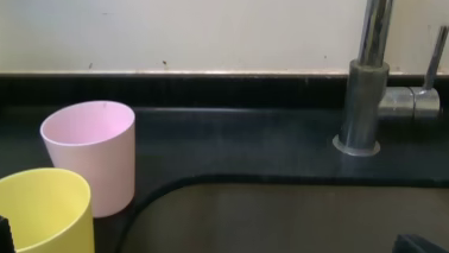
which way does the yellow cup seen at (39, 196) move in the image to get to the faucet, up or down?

up

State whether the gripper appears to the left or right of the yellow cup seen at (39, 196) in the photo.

right

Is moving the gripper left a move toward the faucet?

no

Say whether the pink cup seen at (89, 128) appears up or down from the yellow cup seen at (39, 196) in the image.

up

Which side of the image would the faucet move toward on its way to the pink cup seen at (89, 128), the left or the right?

left

